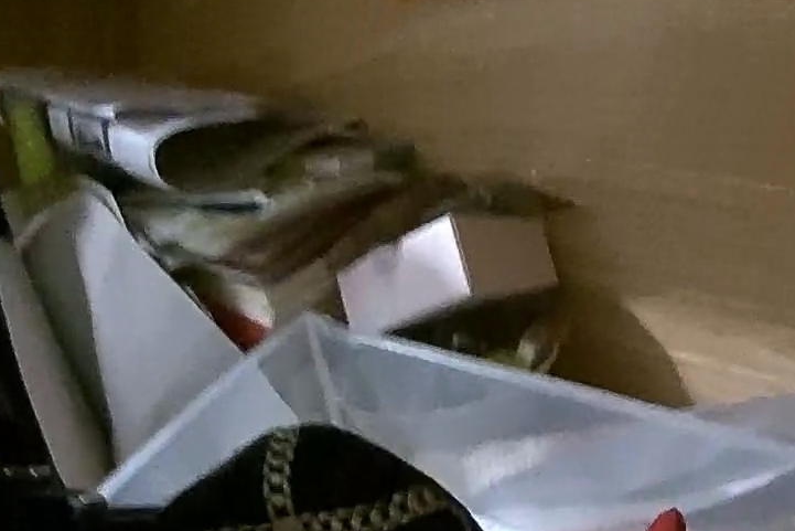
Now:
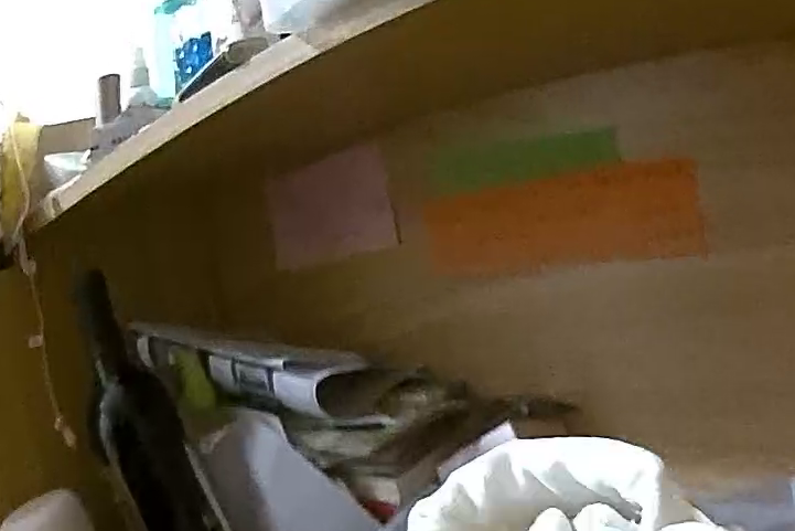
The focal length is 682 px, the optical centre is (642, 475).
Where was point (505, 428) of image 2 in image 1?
[444, 227]
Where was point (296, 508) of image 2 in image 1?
[133, 325]
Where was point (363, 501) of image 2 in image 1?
[220, 317]
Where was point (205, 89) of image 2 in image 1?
out of view
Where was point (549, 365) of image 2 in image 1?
[537, 135]
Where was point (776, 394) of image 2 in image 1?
out of view
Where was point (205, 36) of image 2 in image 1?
out of view
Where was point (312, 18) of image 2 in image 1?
out of view
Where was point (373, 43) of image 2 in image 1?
out of view
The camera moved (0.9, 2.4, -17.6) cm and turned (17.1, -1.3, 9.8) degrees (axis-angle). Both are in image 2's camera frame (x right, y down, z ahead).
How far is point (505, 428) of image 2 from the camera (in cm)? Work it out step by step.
In image 1: (444, 227)
Lens distortion: too large to triangulate
Depth ≈ 44.0 cm
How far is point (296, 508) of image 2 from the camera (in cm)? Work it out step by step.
In image 1: (133, 325)
Lens distortion: too large to triangulate
Depth ≈ 42.2 cm
